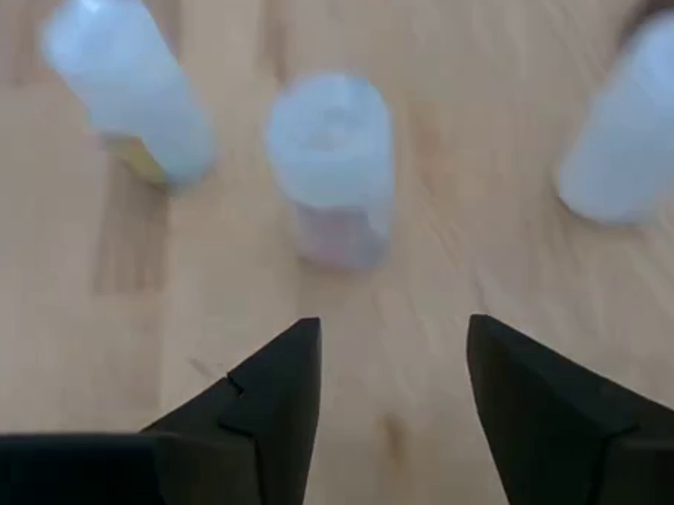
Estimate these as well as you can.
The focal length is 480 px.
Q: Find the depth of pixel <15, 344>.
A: Pixel <15, 344> is at a depth of 18 centimetres.
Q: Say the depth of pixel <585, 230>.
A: The camera sees pixel <585, 230> at a depth of 17 centimetres.
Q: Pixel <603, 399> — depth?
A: In this image, the depth of pixel <603, 399> is roughly 6 centimetres.
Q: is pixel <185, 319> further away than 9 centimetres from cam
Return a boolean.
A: true
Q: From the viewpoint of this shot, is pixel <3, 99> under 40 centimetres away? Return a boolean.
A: true
